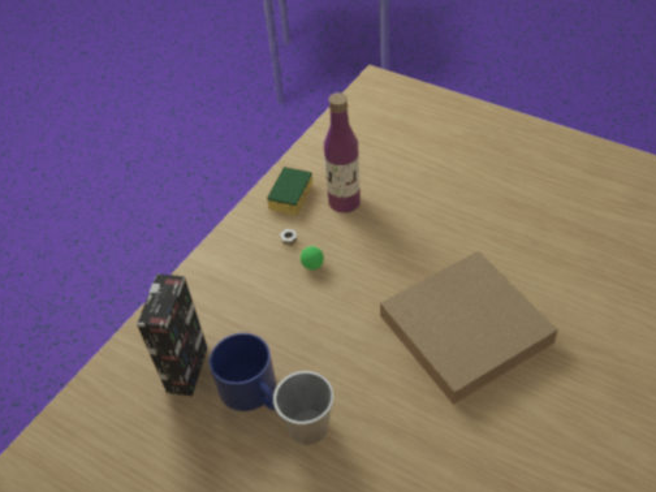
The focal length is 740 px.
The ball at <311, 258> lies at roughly 1232 mm from the camera.
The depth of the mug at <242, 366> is 1137 mm.
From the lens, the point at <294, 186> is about 1355 mm away.
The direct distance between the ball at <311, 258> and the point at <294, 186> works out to 180 mm.
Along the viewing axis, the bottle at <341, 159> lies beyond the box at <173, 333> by 239 mm.
